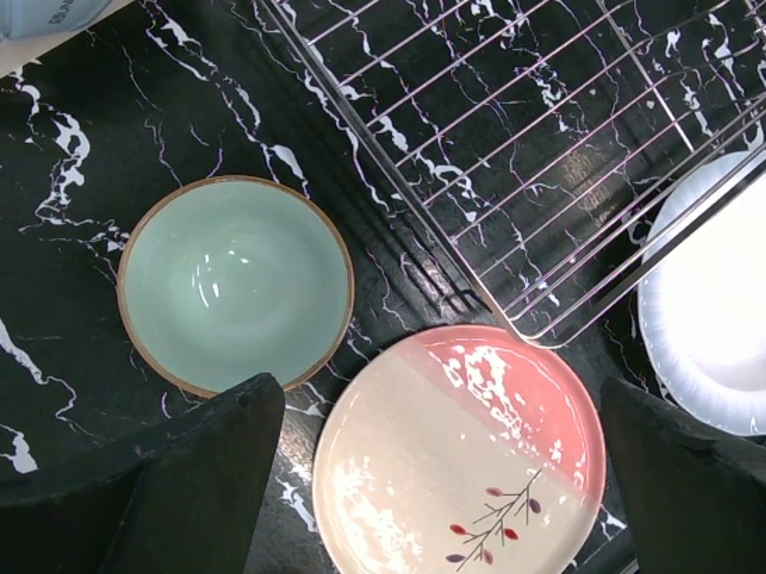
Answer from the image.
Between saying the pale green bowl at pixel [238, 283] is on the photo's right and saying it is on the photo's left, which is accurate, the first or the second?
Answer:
the second
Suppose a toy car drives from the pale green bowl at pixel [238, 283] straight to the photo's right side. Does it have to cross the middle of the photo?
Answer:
yes
